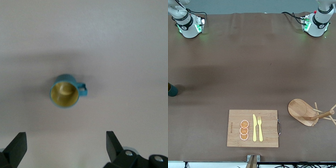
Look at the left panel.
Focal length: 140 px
Q: distance between the surface at (147, 41) and the surface at (98, 69)?
=> Approximately 6.9 in
I'd like to know the distance between the cup @ (64, 95) and the surface at (6, 155).
=> Approximately 14.0 in
Distance between the surface at (17, 131) and the surface at (7, 157) please
=> Approximately 18.0 in
How far does the cup @ (64, 95) lie from the point of view of this shot?
=> Approximately 18.3 in
Next, the distance between the surface at (96, 36) and the surface at (79, 124).
=> Approximately 12.6 in
Along the viewing direction, how far away is the surface at (6, 155)?
=> Approximately 4.3 in
What's the distance from my viewpoint to the surface at (79, 124)?
=> Approximately 20.1 in
which one closer to camera, the surface at (17, 131) or the surface at (96, 36)?
=> The surface at (96, 36)
